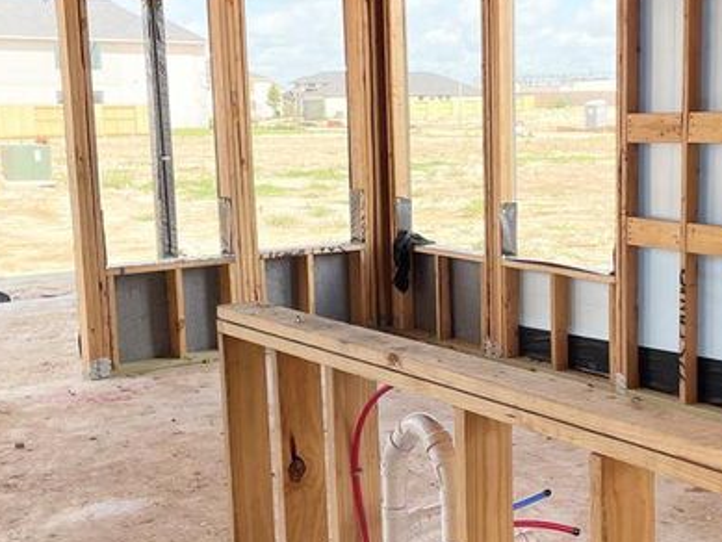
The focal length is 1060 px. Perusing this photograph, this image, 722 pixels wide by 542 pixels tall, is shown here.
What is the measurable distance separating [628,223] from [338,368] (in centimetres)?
322

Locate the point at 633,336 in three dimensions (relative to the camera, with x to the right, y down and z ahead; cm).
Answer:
(149, 36, 567)

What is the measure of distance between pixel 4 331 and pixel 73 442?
3.18m

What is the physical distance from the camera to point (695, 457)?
1.73 metres

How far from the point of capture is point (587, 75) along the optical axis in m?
5.82

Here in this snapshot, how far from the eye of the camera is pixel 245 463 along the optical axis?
341 cm

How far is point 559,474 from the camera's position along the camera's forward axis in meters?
4.46

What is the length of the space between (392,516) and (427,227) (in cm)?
480

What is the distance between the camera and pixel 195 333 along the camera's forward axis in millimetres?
6960

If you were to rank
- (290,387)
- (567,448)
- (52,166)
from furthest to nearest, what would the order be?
(52,166) → (567,448) → (290,387)

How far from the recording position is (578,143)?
5964 millimetres

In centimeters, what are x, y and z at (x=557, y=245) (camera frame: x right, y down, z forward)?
(117, -15, 624)

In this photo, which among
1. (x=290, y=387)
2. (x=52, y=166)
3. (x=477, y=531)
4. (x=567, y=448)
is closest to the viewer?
(x=477, y=531)

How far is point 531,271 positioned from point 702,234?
1.41 metres

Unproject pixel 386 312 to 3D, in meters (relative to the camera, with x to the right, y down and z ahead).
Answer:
(0.19, 0.30, 7.54)

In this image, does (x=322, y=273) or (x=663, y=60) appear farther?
(x=322, y=273)

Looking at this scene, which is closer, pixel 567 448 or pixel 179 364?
pixel 567 448

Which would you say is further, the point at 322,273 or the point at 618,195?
the point at 322,273

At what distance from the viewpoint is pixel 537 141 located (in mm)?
6272

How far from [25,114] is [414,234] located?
1068 centimetres

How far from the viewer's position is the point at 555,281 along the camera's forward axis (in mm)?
6113

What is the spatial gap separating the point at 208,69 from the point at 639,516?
212 inches

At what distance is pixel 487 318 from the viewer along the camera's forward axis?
6.63 meters
